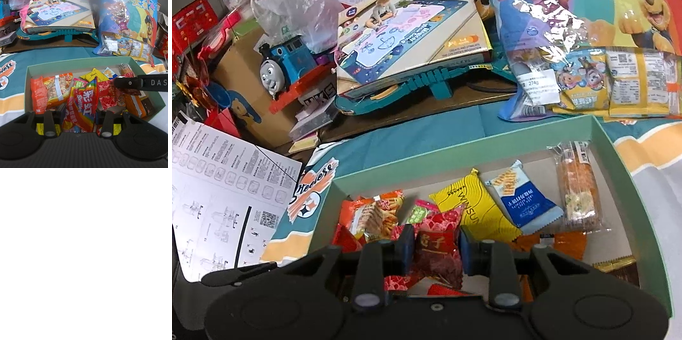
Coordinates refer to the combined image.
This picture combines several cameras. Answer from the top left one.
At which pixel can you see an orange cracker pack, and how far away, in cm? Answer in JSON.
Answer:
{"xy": [56, 89], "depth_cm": 20.5}

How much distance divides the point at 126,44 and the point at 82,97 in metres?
0.374

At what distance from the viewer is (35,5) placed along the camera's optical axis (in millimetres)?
285

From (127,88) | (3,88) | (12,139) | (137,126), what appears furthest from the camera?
(3,88)

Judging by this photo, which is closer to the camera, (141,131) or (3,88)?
(141,131)

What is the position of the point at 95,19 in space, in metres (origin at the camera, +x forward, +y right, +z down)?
(0.389, 0.063, -0.313)

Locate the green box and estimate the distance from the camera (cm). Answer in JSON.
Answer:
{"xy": [77, 61], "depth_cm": 28.4}

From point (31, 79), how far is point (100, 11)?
0.416m

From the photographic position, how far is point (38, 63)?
0.327 m

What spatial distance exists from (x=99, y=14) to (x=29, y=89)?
0.436 m

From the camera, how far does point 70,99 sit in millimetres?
158

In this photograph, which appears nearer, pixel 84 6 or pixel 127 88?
pixel 127 88

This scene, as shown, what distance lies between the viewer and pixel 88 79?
0.917 ft

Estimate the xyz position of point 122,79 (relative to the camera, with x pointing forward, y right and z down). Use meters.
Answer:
(0.151, 0.064, -0.007)

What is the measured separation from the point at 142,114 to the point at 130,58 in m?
0.226

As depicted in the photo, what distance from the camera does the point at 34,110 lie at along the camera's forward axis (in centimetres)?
20.1

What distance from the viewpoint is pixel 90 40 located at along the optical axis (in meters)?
0.467

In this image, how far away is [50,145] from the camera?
0.047 m

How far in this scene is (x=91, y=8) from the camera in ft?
1.230

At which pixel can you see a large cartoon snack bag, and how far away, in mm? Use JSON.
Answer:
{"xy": [128, 28], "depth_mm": 354}

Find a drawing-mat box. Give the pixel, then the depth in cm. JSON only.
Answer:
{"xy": [59, 13], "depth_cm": 32.8}
